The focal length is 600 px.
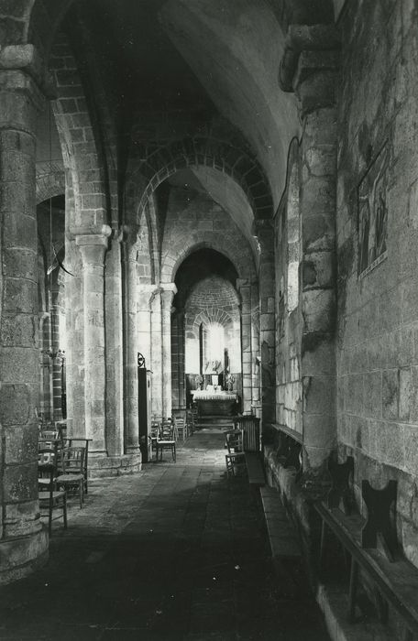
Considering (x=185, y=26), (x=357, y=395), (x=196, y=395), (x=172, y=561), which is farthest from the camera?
(x=196, y=395)

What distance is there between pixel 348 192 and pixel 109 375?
23.7ft

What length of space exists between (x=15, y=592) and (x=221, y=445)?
12.0 m

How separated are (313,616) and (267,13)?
5.80 m

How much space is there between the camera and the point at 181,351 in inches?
938

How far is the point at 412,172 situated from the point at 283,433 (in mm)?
6123

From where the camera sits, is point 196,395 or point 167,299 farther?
point 196,395

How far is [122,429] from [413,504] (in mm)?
8512

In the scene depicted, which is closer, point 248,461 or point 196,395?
point 248,461

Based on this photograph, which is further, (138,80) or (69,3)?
(138,80)

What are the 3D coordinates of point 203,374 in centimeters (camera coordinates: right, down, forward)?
(-22, 231, 2595)

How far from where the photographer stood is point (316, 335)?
512cm

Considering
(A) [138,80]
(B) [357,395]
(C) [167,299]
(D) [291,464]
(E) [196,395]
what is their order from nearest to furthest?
(B) [357,395] < (D) [291,464] < (A) [138,80] < (C) [167,299] < (E) [196,395]

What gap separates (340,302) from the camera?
4965 millimetres

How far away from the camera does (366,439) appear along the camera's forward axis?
4.10 m

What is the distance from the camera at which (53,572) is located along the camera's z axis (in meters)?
5.19

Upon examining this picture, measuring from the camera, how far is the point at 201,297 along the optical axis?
2566 centimetres

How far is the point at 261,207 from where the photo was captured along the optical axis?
1113 centimetres

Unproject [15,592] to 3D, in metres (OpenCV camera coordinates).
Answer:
(-1.50, 2.11, 4.66)

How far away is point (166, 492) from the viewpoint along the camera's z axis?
9.24m

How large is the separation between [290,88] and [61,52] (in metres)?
5.67

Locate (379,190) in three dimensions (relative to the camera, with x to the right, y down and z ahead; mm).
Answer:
(1069, -817, 3773)

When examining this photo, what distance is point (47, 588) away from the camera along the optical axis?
4773 millimetres
